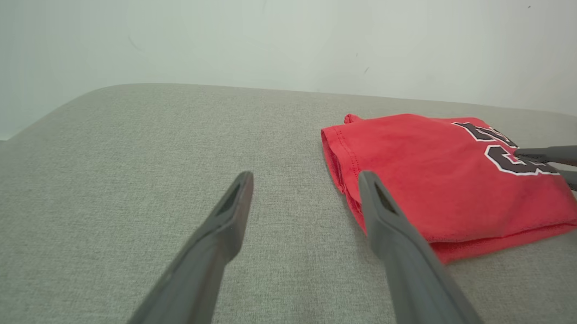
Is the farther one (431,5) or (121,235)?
(431,5)

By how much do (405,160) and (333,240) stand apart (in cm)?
10.1

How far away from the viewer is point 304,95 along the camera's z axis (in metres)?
0.428

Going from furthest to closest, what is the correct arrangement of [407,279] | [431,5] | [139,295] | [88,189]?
[431,5] > [88,189] > [139,295] > [407,279]

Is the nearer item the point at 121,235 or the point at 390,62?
the point at 121,235

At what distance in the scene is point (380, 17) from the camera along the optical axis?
57.6 centimetres

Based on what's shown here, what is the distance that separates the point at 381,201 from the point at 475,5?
704mm

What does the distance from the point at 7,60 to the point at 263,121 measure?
776mm

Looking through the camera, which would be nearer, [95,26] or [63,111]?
[63,111]

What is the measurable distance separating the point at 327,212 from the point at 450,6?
609mm

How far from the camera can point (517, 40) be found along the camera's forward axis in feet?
1.933

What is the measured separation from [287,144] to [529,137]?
1.162 feet

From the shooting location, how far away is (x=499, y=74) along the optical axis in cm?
63.7

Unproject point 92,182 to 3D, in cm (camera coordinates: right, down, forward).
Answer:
(-17.6, 1.9, 24.5)

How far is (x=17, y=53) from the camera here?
646 millimetres

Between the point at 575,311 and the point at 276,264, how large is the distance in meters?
0.208

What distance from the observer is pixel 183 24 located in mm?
597

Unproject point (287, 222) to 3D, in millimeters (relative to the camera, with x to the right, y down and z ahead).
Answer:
(-1, 47, 213)

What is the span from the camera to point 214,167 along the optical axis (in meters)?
0.261

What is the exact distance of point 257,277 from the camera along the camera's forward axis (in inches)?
7.17

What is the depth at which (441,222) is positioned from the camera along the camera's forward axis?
192 millimetres

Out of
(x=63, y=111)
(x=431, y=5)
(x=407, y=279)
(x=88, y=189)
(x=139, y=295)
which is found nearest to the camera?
(x=407, y=279)

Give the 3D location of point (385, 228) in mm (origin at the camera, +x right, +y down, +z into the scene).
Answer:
(28, 20, 78)
